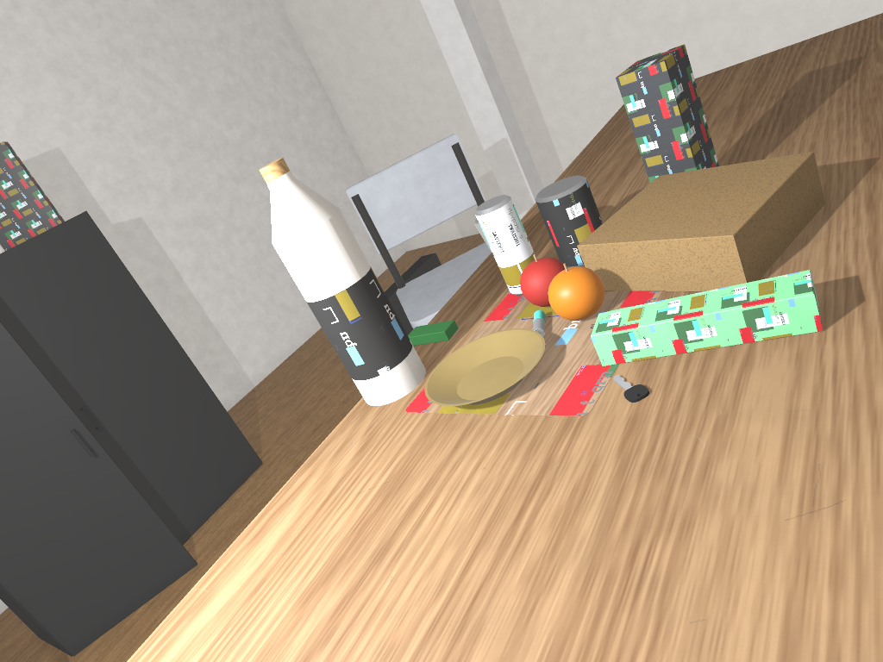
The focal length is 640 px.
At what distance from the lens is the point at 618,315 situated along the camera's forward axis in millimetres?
652

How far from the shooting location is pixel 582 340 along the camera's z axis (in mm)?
720

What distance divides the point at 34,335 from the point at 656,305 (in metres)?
2.067

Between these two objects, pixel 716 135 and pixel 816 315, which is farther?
pixel 716 135

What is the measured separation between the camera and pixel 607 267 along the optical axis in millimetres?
776

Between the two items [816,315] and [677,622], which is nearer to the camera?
[677,622]

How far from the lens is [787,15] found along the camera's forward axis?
268.4 cm

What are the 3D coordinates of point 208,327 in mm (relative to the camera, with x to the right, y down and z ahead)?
(-1201, -20, 3314)

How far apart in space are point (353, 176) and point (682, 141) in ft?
11.731

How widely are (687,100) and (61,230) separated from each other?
205.3cm

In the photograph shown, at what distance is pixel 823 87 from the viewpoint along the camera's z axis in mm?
1110

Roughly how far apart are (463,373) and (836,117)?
70.3 cm

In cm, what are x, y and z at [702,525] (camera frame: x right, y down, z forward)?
(17.6, 13.1, 43.5)

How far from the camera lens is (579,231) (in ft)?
2.857

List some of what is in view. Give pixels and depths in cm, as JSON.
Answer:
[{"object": "bottle", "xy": [341, 289], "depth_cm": 73.7}, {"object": "battery", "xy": [539, 322], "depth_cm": 77.4}]

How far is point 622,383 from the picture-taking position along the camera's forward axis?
2.010 ft

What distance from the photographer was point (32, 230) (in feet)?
7.071

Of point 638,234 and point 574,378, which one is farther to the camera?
point 638,234
